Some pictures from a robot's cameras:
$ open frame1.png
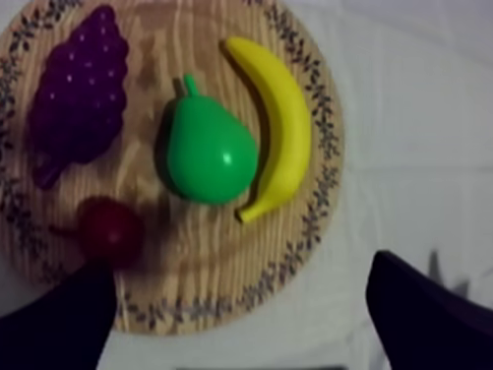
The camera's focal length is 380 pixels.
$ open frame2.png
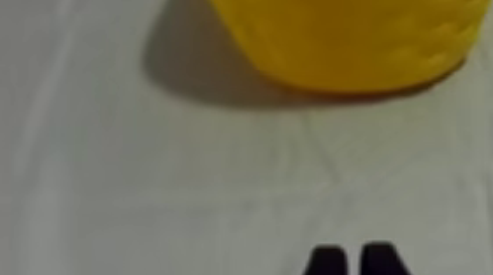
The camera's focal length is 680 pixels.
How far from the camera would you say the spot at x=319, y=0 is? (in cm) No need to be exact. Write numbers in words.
thirty-three centimetres
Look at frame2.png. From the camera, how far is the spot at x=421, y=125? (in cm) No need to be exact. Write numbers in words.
thirty-eight centimetres
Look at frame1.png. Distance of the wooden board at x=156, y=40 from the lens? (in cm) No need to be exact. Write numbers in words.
thirty centimetres
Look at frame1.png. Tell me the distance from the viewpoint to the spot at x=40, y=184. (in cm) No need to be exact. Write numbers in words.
twenty-three centimetres
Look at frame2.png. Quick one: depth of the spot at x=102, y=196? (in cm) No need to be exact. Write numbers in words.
thirty-nine centimetres
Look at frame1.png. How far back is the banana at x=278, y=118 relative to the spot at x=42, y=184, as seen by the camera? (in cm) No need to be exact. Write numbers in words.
eight centimetres
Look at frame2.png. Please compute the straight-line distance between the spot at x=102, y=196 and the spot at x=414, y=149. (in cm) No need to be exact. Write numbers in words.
eighteen centimetres
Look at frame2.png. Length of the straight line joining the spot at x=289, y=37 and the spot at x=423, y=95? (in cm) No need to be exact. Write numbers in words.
nine centimetres
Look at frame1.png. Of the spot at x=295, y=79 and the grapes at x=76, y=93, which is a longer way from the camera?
the spot at x=295, y=79
